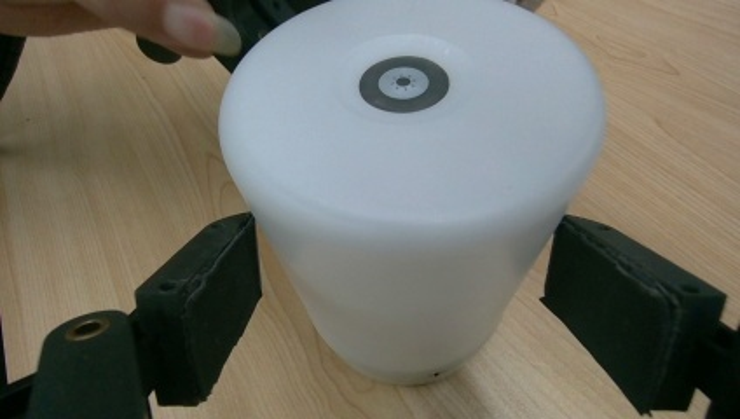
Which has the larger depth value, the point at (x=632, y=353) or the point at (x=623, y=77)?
point at (x=623, y=77)

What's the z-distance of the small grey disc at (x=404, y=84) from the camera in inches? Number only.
2.9

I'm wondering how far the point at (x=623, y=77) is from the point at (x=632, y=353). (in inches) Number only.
9.7

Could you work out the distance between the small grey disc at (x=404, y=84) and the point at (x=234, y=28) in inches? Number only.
3.2

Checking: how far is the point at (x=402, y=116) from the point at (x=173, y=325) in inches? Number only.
2.1

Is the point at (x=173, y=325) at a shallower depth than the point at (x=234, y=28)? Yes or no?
yes

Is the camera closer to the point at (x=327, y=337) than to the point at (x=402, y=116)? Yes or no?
no

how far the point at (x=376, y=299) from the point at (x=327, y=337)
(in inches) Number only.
2.7

